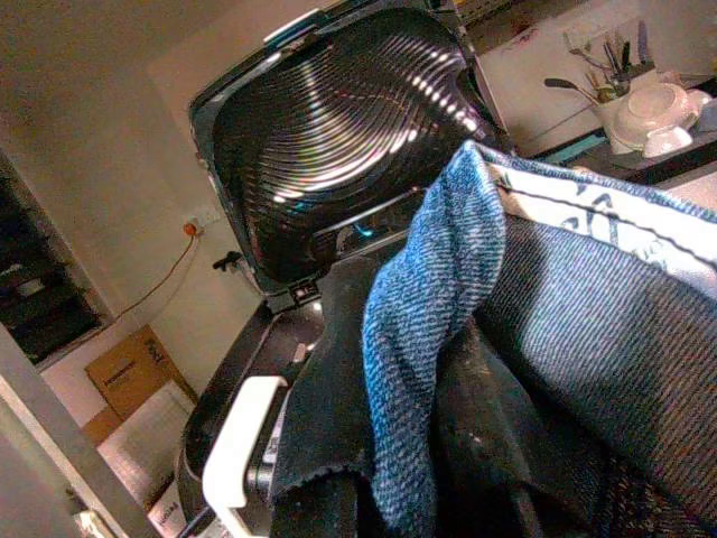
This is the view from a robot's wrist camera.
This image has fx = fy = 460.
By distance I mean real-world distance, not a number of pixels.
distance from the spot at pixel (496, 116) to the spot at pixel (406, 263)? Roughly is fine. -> That's roughly 0.74 m.
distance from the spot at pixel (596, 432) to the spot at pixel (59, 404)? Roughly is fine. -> That's roughly 0.61 m.
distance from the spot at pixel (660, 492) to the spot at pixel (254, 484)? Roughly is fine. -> That's roughly 0.09 m.
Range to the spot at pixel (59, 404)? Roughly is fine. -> 0.53 m or so.
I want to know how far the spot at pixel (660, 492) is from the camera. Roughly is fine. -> I'd say 0.07 m.
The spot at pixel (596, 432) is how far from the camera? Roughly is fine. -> Around 0.08 m.
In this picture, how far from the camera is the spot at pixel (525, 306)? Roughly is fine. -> The depth is 0.08 m.
